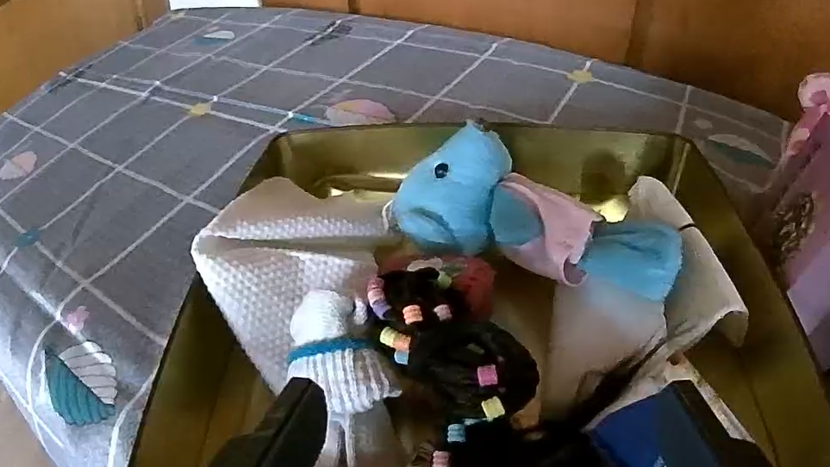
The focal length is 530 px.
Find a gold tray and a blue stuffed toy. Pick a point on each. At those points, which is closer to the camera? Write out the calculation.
Gold tray: at (203, 401), depth ~ 21.4 cm
Blue stuffed toy: at (462, 198), depth ~ 26.1 cm
Comparison: 21.4 < 26.1
Closer: gold tray
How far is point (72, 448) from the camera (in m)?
0.210
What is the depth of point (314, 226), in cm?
26.8
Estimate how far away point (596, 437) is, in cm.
18.6
